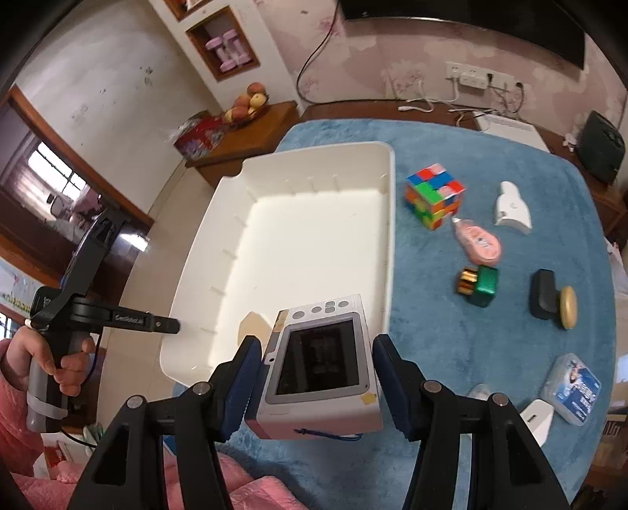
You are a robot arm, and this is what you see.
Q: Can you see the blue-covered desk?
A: yes
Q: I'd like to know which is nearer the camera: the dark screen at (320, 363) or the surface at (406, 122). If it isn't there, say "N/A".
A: the dark screen at (320, 363)
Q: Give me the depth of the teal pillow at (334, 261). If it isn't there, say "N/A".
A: N/A
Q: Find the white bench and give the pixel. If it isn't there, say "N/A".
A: N/A
